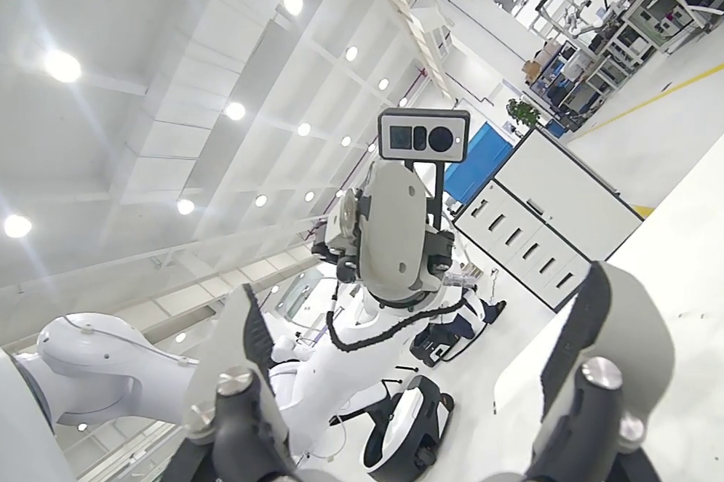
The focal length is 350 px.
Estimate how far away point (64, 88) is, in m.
2.40
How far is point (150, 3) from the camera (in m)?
2.47
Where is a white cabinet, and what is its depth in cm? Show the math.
Pixel: (544, 231)
Edge pixels: (504, 269), (589, 172)
Span in pixels = sqrt((589 - 504)^2 + (269 - 172)^2) = 129 px
Physical span ≈ 75.6 cm
Distance from the camera = focal length * physical span / span in pixels = 350 * 75.6 / 129 = 205.1 cm
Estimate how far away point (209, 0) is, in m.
2.70
